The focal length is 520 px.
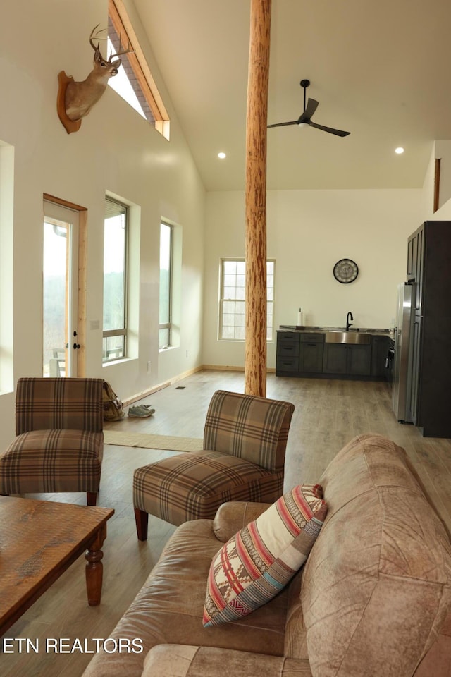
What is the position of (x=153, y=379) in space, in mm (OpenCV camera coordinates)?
(-989, 570, 7191)

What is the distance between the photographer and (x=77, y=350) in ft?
16.9

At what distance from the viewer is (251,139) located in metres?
3.85

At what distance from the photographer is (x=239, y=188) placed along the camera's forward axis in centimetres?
964

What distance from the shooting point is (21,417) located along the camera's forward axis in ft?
10.8

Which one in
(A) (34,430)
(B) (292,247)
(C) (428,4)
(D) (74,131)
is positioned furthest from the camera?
(B) (292,247)

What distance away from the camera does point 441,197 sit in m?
7.68

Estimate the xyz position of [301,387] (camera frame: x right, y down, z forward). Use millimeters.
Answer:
(1164, 753, 7992)

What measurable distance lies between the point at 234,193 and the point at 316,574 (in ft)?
30.2

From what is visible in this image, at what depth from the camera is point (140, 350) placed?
21.7 feet

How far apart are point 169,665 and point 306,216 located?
29.5 ft

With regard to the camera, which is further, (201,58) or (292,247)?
(292,247)

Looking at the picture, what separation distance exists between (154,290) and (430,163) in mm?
4726

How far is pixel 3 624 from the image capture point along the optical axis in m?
1.47

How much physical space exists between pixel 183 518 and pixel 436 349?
138 inches

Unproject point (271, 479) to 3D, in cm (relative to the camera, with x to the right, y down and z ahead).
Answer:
(23, 72, 264)

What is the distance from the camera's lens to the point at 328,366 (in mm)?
8906

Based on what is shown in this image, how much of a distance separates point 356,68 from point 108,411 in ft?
16.8

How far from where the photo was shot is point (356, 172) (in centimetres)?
877

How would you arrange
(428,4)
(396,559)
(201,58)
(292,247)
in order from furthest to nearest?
(292,247) → (201,58) → (428,4) → (396,559)

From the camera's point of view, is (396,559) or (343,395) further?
(343,395)

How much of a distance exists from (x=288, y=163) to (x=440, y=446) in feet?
18.4
